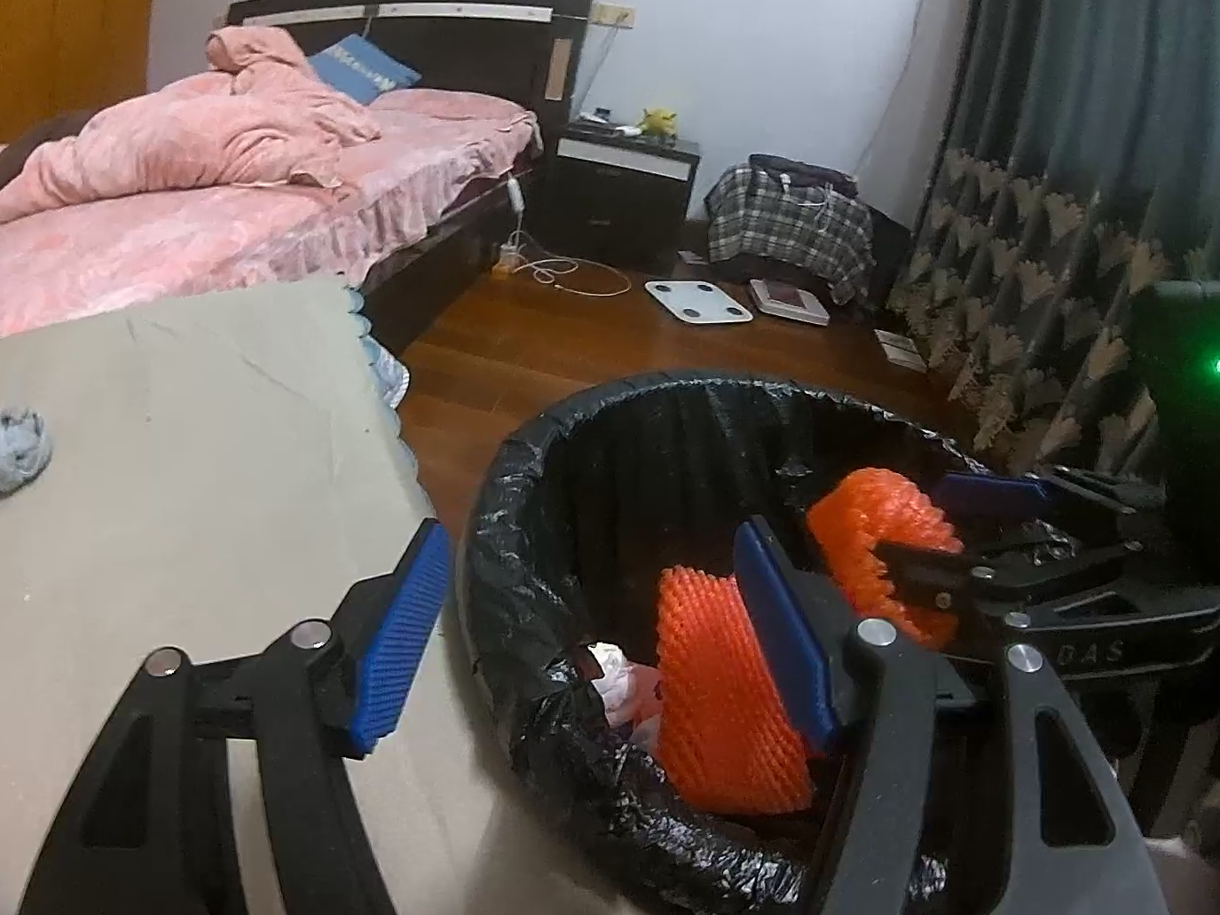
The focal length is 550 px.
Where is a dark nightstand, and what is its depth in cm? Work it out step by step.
Position in the image: (614, 197)
Endpoints: (545, 180), (685, 211)
Size in pixels = √((685 − 545)² + (211 − 180)²) = 143 px
True size ≈ 49.7 cm
Distance from the camera = focal length × true size / size in pixels = 550 × 49.7 / 143 = 191.2 cm
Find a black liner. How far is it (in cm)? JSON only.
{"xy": [633, 477], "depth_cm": 32.6}
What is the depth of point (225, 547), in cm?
19.8
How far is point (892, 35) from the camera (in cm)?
159.2
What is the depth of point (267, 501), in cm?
22.6
